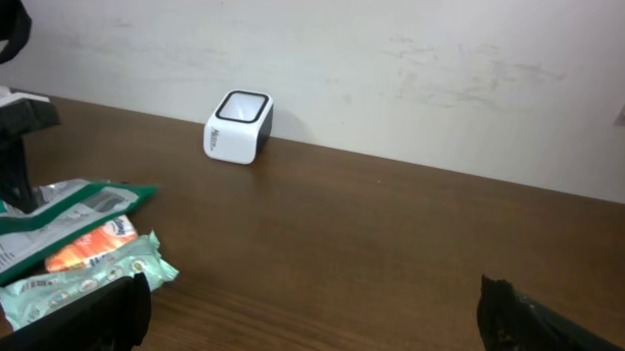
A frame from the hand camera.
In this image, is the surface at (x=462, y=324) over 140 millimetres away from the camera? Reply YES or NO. YES.
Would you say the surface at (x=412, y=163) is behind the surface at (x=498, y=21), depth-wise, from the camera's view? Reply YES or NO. YES.
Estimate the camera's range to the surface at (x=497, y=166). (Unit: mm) 593 millimetres.
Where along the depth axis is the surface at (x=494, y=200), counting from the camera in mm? 529 millimetres.
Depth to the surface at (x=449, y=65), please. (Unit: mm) 540 millimetres.
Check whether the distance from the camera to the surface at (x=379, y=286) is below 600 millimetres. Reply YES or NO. YES.
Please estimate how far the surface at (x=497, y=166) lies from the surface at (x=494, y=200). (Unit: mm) 95 millimetres.
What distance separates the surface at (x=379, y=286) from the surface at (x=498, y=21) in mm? 435 millimetres.
